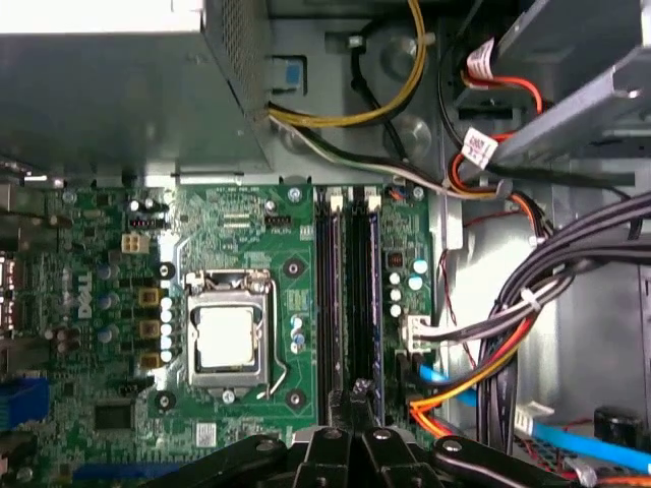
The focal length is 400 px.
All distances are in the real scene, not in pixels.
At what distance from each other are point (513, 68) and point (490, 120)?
0.174 ft

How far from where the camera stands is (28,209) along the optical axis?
0.725 feet

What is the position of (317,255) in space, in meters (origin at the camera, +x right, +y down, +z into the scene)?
(-0.005, 0.004, 0.234)

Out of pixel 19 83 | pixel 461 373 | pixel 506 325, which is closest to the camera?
pixel 19 83

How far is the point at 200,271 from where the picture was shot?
23.1 centimetres

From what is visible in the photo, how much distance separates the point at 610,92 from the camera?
10.5 cm

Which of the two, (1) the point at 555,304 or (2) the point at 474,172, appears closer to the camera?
(2) the point at 474,172

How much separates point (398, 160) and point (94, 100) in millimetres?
165

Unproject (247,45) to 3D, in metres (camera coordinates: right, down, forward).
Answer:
(-0.031, -0.082, 0.160)

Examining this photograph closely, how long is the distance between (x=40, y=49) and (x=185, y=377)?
0.585 feet

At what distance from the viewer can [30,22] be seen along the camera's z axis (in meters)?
0.096

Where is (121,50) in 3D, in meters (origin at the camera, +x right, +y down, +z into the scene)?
(-0.054, -0.052, 0.104)

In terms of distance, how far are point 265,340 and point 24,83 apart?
0.519ft

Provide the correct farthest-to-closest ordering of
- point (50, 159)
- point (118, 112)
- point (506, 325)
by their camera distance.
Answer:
point (50, 159), point (506, 325), point (118, 112)

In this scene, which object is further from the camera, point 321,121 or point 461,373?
point 461,373

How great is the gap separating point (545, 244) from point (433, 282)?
0.239ft

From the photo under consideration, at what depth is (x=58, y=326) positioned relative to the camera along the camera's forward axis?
229mm

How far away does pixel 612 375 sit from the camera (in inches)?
9.96

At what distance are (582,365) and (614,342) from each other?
0.088 feet

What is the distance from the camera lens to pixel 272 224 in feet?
0.760

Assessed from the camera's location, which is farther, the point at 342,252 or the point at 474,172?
the point at 342,252

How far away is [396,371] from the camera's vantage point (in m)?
0.226

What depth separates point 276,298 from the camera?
0.231 meters
